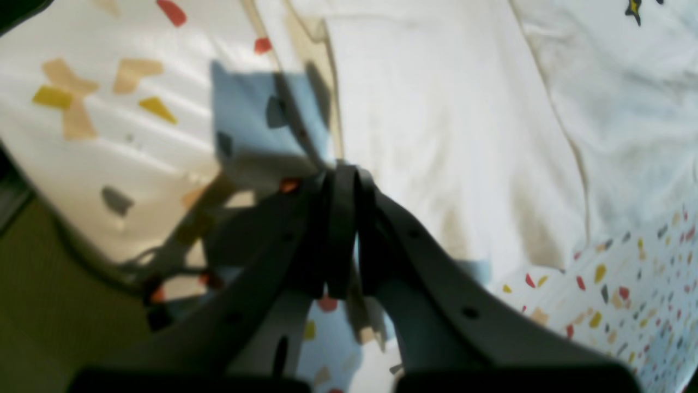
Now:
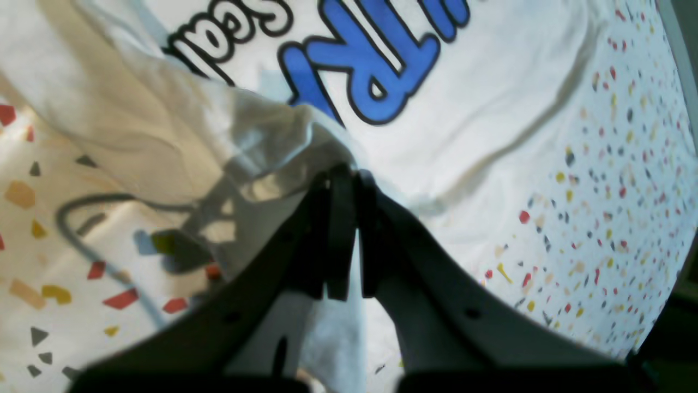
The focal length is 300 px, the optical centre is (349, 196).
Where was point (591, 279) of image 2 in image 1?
out of view
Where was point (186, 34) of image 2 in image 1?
out of view
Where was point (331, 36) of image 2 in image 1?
out of view
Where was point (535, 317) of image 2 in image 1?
[681, 215]
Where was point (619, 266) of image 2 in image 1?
out of view
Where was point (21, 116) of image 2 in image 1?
out of view
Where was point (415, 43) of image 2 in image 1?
out of view
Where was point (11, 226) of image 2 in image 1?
out of view
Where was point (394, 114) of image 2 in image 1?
out of view
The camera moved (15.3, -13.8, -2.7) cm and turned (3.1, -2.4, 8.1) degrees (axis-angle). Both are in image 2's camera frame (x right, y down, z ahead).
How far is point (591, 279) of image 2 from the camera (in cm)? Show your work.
Same point in image 1: out of view, so can't triangulate
Depth ≈ 33.9 cm
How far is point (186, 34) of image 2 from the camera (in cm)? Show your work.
Same point in image 1: out of view, so can't triangulate
Depth ≈ 15.0 cm
